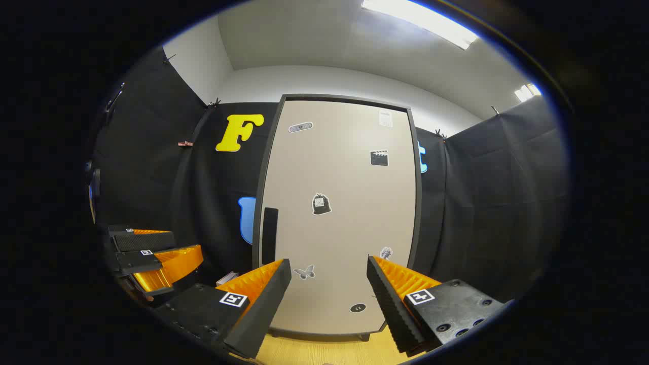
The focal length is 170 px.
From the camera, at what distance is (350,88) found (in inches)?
51.79

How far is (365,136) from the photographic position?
1.170 feet

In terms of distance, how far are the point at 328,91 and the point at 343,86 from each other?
20.3cm

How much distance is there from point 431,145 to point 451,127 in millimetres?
798

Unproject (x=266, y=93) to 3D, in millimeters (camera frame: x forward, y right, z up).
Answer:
(1084, -489, 883)

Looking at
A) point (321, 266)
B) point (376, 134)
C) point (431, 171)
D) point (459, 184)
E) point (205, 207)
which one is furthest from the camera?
point (431, 171)

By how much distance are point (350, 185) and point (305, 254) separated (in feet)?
0.613

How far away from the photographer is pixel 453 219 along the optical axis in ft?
2.663

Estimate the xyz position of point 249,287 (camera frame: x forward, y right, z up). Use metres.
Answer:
(0.080, -0.051, -0.077)

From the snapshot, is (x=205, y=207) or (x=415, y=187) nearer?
(x=415, y=187)

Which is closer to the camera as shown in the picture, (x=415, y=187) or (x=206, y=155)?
(x=415, y=187)

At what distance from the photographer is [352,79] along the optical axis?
1.376 m

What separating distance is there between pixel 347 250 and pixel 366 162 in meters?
0.214

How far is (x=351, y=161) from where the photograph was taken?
1.131 feet

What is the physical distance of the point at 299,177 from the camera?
0.341 metres

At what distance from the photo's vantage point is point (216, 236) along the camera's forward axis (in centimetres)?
68.5

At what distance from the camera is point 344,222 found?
12.61 inches

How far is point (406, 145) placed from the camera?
0.346 meters

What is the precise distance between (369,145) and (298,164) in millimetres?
167

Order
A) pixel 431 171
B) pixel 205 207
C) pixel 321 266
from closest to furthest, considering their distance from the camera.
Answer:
pixel 321 266, pixel 205 207, pixel 431 171

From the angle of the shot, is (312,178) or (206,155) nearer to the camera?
(312,178)

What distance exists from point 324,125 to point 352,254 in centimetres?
33.6

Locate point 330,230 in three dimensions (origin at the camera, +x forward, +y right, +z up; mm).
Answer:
(318, 10, -102)
